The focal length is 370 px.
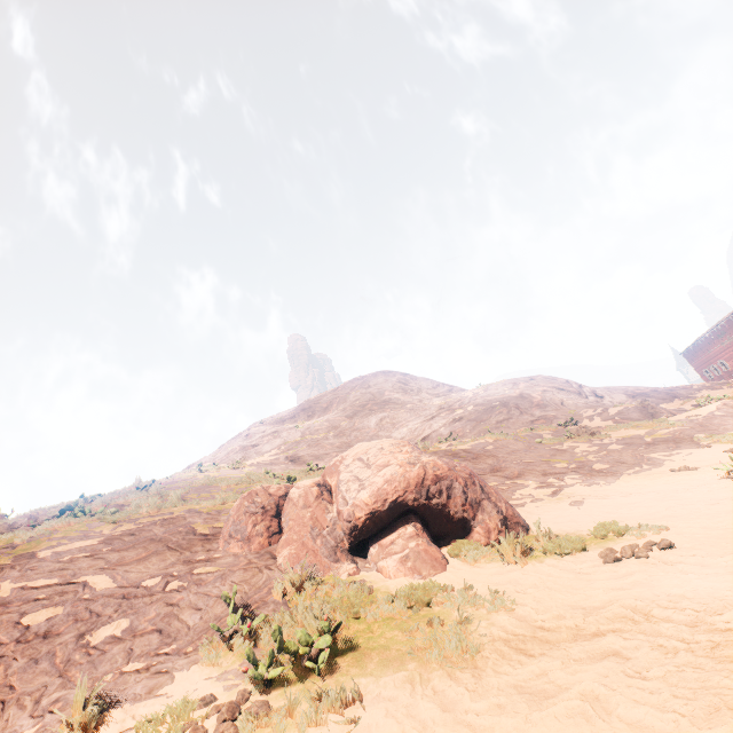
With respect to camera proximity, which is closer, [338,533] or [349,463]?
[338,533]

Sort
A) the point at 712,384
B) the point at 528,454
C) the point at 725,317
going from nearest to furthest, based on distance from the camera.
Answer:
the point at 528,454 → the point at 712,384 → the point at 725,317

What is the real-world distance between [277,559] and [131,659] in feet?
7.84

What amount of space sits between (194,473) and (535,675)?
57.8 feet

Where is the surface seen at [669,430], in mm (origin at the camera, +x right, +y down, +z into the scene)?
(12082, 2535, 14617)

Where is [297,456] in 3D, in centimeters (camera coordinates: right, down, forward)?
(-474, 615, 2508)

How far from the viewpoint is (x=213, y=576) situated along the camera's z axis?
5.91 meters

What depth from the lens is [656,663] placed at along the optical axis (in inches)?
99.5

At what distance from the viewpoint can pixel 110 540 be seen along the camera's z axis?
291 inches

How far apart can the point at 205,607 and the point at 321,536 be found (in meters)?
1.97

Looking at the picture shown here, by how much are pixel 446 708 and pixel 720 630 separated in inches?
82.0

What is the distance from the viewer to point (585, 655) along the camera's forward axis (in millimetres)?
2898

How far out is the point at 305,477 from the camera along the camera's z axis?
43.5ft

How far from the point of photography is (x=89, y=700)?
3541mm

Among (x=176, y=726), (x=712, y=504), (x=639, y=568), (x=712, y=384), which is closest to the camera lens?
(x=176, y=726)

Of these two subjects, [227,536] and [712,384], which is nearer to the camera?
[227,536]

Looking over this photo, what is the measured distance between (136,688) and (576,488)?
946 cm

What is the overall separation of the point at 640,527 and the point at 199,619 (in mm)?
6454

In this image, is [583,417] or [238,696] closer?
[238,696]

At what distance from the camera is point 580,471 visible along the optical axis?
10898 millimetres

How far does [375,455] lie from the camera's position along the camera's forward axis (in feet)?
25.6

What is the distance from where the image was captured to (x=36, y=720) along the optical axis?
3631mm

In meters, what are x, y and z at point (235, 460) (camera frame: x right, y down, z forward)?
(-7.61, 5.49, 21.28)
